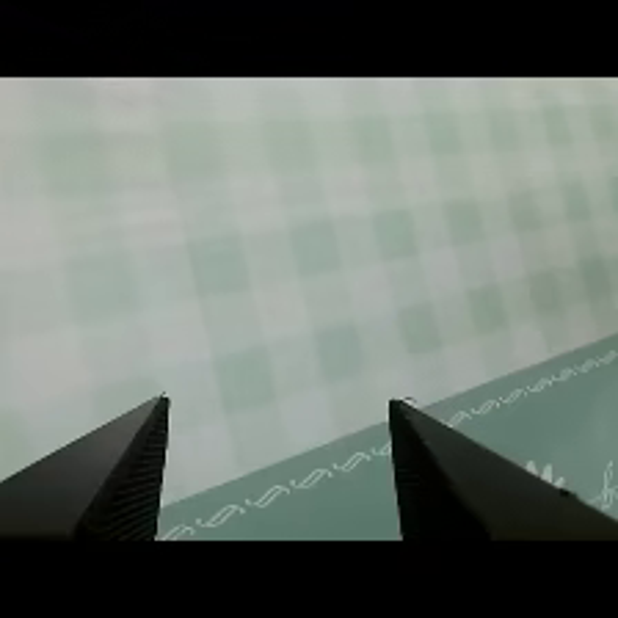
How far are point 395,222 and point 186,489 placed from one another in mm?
262

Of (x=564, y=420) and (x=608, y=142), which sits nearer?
(x=564, y=420)

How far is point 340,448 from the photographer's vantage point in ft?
1.510

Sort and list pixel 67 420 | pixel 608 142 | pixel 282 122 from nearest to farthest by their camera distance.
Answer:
1. pixel 67 420
2. pixel 282 122
3. pixel 608 142

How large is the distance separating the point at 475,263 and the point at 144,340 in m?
0.297

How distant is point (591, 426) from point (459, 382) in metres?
0.160

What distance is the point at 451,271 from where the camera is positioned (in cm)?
54.3

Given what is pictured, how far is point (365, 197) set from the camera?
0.511m

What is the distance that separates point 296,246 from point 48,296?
17.4 cm

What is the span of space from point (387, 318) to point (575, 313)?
8.71 inches

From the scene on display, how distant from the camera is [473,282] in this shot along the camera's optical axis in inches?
21.78

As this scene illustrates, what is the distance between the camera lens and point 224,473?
415 mm

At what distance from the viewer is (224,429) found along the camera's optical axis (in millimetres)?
420

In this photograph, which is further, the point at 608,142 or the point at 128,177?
the point at 608,142

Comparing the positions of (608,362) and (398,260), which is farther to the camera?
(608,362)

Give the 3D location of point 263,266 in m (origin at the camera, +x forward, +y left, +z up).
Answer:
(0.455, 0.017, 0.037)

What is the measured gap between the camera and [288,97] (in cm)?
49.0

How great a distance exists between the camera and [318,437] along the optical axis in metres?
0.453

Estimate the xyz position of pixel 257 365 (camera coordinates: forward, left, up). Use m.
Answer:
(0.440, 0.020, -0.030)

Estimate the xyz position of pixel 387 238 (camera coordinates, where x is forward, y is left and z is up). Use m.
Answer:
(0.515, -0.077, 0.063)

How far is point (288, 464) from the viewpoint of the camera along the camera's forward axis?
0.438 m

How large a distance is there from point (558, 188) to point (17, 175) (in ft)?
1.594

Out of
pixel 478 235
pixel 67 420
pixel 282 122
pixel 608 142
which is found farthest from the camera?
pixel 608 142
